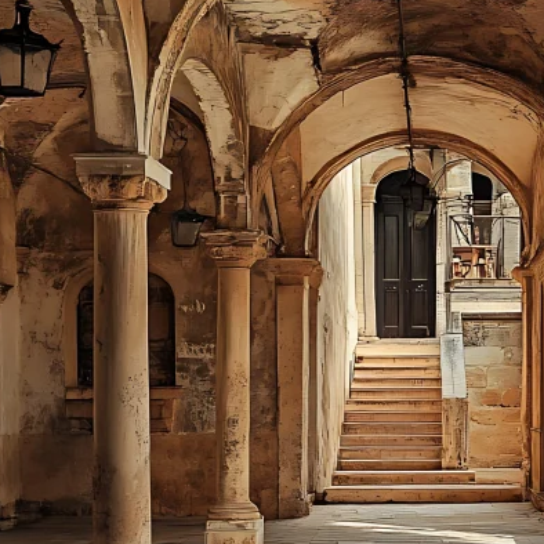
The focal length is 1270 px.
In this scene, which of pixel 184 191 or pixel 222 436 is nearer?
pixel 222 436

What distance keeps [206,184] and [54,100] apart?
2069 millimetres

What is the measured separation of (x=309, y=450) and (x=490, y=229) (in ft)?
33.7

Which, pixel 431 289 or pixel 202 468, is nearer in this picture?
pixel 202 468

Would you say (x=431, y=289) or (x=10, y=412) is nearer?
(x=10, y=412)

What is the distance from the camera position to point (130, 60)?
6.89 meters

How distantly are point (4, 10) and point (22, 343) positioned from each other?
5.80m

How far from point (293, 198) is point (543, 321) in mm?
3506

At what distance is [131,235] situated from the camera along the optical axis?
23.1 feet

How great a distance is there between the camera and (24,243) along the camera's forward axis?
49.4 ft

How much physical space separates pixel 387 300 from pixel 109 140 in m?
22.2

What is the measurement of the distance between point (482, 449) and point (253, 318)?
6.37 m

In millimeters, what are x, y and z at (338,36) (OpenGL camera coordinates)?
(576, 2018, -10923)

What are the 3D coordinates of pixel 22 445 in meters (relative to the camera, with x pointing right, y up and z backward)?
(-2.93, -2.04, -14.94)

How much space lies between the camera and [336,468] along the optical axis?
59.2 feet

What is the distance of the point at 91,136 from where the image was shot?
713 centimetres

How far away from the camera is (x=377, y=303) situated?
28.9 m

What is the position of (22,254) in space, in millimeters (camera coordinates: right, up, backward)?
(-2942, 201, -15064)

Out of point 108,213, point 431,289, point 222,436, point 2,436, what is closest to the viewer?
point 108,213

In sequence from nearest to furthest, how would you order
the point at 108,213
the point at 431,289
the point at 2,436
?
the point at 108,213 → the point at 2,436 → the point at 431,289

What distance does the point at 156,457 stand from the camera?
1468 centimetres

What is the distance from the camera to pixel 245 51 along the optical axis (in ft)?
36.3

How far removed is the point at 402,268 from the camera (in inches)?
1141
